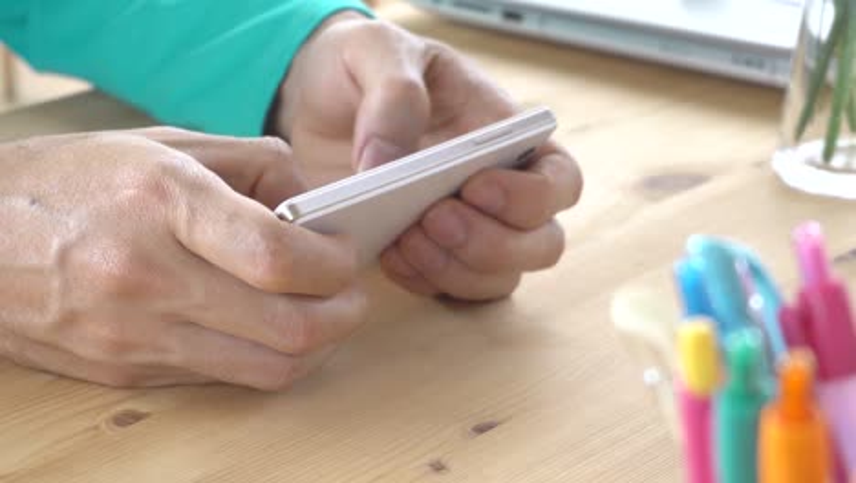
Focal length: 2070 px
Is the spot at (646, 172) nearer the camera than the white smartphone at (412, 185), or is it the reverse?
white smartphone at (412, 185)
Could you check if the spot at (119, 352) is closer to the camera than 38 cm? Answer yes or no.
no
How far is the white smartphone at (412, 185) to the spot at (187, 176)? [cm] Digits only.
9.8
